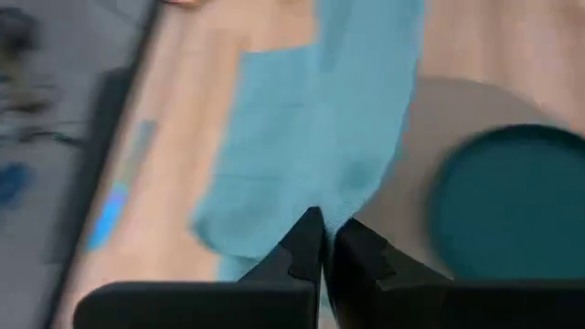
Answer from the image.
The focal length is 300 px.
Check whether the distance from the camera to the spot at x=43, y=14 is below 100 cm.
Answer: no
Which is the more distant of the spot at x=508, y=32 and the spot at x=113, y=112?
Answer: the spot at x=113, y=112
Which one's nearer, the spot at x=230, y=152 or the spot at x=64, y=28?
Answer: the spot at x=230, y=152
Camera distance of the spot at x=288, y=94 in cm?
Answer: 45.8 cm
